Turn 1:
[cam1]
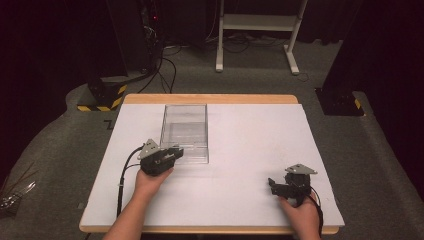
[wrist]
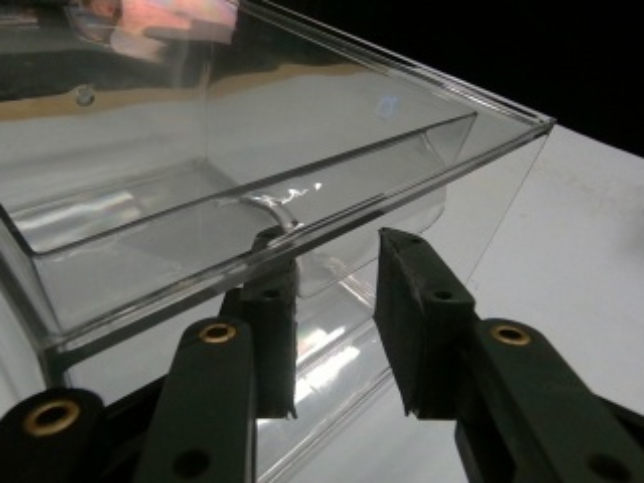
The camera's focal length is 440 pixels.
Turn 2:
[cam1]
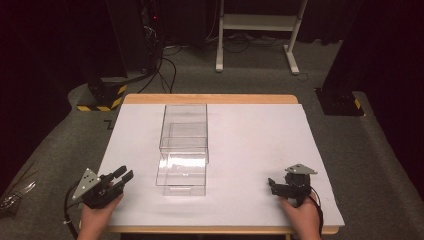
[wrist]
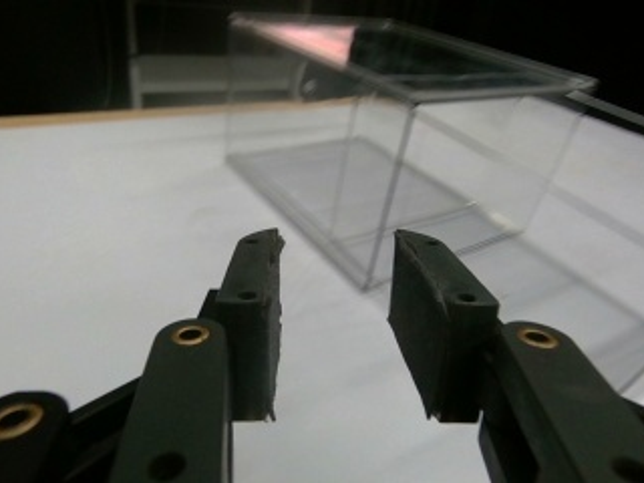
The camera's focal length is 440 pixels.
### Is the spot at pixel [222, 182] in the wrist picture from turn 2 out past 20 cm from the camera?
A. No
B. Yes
B. Yes

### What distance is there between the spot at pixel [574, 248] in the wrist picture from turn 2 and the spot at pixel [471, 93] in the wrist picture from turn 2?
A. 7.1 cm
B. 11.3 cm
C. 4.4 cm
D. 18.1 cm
D. 18.1 cm

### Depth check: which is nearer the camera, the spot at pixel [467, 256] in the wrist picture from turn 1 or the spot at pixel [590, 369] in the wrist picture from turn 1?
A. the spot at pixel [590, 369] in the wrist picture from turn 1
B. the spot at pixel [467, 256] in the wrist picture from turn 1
B. the spot at pixel [467, 256] in the wrist picture from turn 1

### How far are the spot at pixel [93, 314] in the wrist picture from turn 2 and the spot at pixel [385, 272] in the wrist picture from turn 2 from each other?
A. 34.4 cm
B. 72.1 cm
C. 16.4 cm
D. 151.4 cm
C. 16.4 cm

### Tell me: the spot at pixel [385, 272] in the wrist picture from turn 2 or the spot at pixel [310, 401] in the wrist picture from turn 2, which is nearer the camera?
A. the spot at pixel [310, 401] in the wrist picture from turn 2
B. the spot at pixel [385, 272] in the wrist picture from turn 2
A. the spot at pixel [310, 401] in the wrist picture from turn 2

